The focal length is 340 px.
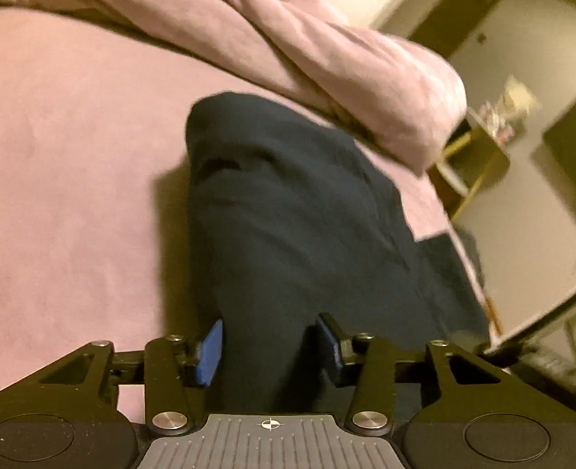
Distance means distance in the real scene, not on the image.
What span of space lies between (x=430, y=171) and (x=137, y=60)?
79.40 inches

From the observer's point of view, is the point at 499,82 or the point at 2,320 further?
the point at 499,82

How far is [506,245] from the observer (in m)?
1.756

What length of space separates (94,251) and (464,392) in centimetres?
24.4

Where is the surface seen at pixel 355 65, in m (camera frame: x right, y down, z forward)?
(0.132, -0.325, 0.584)

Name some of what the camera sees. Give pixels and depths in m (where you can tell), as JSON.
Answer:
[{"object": "dark navy garment", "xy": [290, 212]}, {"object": "mauve bed sheet", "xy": [18, 189], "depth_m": 0.209}, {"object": "rumpled mauve duvet", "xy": [290, 44], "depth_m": 0.557}]

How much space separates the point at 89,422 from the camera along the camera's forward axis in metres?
0.052

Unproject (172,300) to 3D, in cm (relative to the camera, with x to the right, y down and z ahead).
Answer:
(-8.5, 4.8, 23.6)

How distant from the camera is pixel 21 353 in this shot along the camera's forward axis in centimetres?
14.6

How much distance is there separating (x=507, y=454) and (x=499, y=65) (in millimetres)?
2959

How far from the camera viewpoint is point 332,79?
0.597m

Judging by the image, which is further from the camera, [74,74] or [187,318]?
[74,74]

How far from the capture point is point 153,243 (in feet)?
0.848

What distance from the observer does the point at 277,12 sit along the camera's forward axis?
1.776 ft

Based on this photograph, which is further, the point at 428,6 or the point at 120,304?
the point at 428,6

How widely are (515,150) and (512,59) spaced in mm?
846

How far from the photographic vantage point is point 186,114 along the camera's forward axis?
40.5 cm

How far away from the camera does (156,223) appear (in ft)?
0.897
